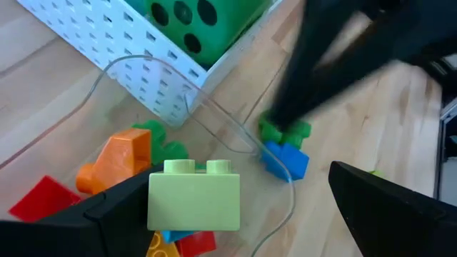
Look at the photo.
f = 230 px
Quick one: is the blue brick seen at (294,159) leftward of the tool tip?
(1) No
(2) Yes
(1) No
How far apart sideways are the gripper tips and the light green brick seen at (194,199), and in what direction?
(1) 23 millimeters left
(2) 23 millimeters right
(1) 23 millimeters left
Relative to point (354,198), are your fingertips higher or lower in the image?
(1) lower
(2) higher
(2) higher
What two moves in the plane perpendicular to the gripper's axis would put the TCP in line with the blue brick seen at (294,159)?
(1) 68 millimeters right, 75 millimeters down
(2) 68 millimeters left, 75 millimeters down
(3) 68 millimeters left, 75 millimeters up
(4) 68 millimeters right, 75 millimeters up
(1) 68 millimeters right, 75 millimeters down
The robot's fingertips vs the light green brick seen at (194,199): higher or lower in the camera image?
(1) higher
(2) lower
(1) higher
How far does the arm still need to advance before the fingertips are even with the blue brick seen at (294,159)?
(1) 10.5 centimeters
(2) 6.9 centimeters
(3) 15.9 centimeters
(3) 15.9 centimeters
